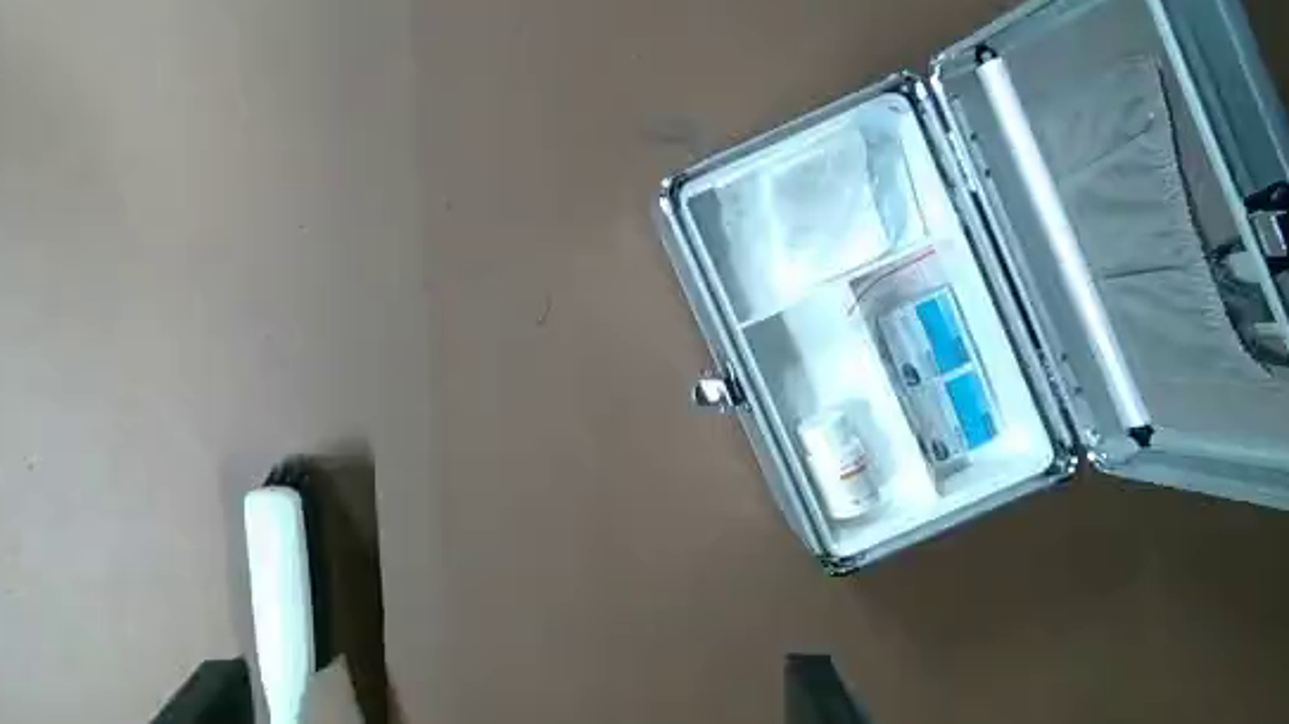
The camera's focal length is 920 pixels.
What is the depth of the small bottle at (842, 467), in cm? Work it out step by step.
Physical size ≈ 6.0 cm
Opposite edges: (822, 417), (862, 514)
Size in the image = √((862 - 822)² + (514 - 417)²) = 105 px
Depth = focal length · physical size / size in the image = 920 · 6.0 / 105 = 52.6 cm
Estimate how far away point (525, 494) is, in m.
0.645
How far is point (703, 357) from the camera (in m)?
0.636
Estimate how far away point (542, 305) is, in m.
0.636
